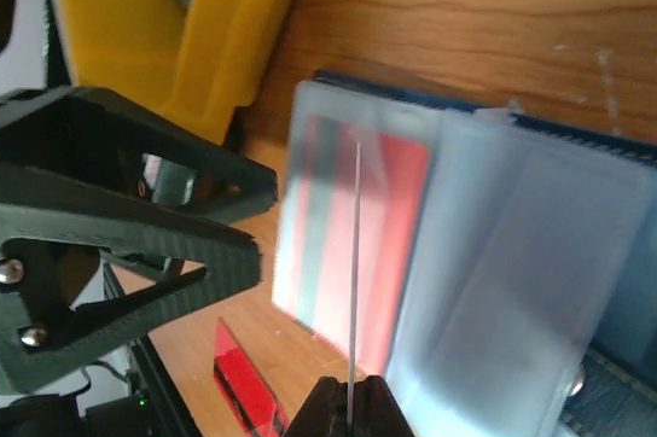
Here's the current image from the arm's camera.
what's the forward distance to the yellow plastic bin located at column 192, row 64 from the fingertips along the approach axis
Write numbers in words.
Thirteen centimetres
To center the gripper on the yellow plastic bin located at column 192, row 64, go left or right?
Left
